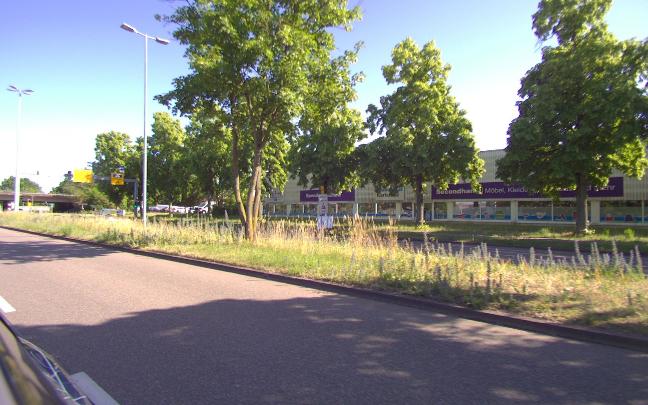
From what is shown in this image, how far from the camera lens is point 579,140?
59.4 ft

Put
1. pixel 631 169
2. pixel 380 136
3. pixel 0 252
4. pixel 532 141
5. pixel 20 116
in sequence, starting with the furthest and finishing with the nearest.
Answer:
1. pixel 20 116
2. pixel 380 136
3. pixel 631 169
4. pixel 532 141
5. pixel 0 252

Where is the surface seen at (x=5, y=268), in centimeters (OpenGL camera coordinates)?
(-792, -164, -851)

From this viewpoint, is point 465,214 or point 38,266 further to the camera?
point 465,214

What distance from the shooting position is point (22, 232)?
21.1 metres

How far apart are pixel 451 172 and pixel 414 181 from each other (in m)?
3.79

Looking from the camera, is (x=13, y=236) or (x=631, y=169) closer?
(x=13, y=236)

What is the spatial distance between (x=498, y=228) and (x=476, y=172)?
19.6 feet

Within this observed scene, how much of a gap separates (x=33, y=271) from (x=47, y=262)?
1665 millimetres

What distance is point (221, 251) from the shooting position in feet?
32.1

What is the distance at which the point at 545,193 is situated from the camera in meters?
25.6

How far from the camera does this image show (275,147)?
3891 centimetres

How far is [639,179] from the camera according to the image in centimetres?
2527

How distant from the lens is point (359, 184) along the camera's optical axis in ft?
108

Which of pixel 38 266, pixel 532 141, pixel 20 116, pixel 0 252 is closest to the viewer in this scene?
pixel 38 266

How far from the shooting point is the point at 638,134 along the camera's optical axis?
16.6 metres

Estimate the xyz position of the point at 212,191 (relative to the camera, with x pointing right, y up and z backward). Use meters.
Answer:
(-14.27, 1.27, -45.08)

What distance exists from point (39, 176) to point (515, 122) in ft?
166

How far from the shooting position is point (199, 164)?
133 feet

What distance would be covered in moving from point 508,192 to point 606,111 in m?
14.3

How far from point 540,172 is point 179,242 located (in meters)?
20.3

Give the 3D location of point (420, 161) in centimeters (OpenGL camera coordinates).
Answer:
(682, 265, -2276)

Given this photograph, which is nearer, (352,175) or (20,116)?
(352,175)
